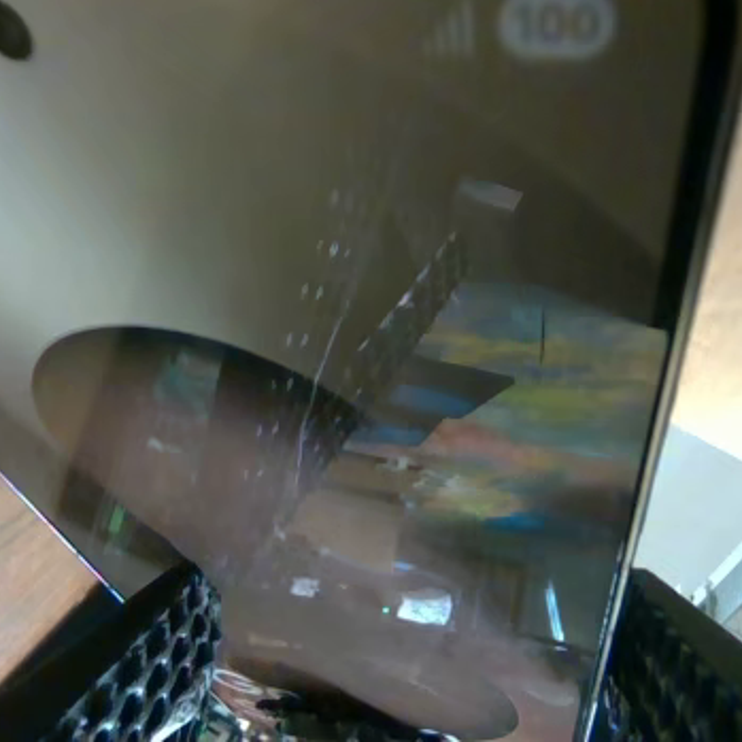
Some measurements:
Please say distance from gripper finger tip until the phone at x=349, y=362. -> 1.6 inches
